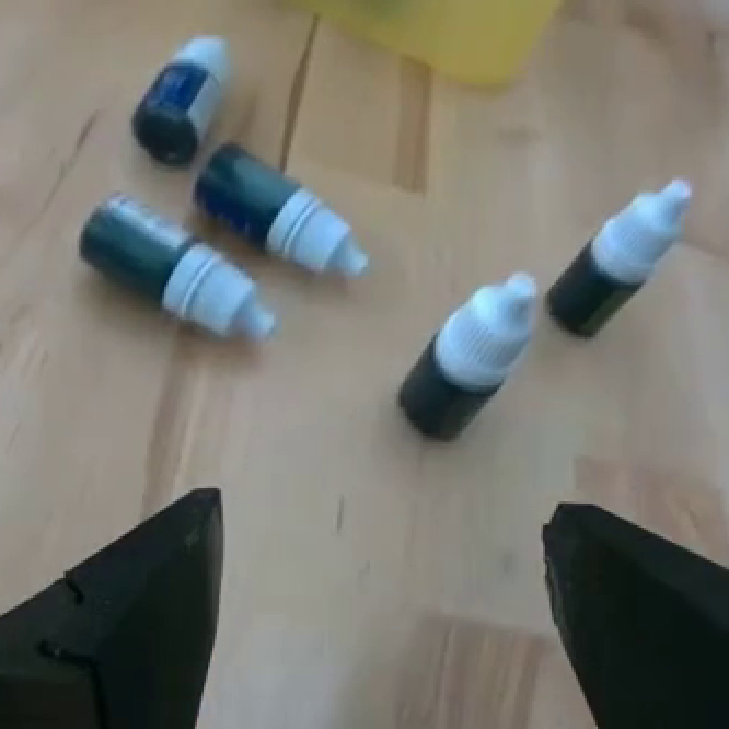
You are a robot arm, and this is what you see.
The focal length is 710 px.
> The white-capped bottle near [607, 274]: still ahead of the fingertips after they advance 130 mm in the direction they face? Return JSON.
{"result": false}
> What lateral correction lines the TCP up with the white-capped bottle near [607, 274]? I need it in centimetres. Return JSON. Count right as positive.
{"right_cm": 6.3}
